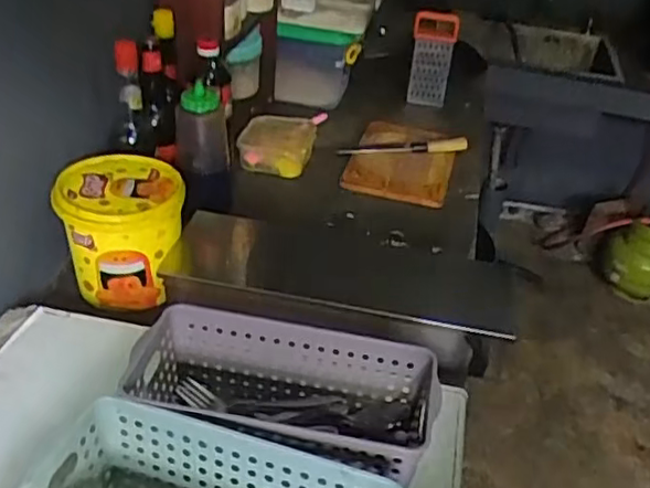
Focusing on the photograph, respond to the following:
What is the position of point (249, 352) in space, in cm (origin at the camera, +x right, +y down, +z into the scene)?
(-7.8, 11.3, 71.0)

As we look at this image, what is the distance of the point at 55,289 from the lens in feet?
3.339

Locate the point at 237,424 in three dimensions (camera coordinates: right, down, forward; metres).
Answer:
(-0.074, 0.154, 0.582)

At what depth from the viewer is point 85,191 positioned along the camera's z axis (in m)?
0.930

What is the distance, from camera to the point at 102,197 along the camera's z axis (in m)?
0.922

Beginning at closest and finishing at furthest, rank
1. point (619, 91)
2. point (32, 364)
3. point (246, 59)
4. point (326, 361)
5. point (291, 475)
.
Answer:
point (291, 475) < point (326, 361) < point (32, 364) < point (246, 59) < point (619, 91)

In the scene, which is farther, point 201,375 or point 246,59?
point 246,59

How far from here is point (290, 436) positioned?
0.586m

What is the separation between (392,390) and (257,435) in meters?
0.174

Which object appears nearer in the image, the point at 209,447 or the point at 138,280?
the point at 209,447

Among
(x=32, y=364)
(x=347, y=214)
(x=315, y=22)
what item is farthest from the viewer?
(x=315, y=22)

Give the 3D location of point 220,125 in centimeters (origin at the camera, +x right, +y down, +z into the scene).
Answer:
(-17.7, -20.0, 115.3)

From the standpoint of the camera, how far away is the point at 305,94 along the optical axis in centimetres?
166.0

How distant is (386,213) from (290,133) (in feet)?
0.907

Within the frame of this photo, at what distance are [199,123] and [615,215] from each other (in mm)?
2091

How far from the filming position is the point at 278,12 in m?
1.537

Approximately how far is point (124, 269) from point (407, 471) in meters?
0.522

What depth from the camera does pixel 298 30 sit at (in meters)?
1.642

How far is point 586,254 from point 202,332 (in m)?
2.199

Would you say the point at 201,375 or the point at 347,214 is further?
the point at 347,214

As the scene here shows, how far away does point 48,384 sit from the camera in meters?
0.805

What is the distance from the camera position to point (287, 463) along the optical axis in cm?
56.1

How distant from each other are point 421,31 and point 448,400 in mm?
1147
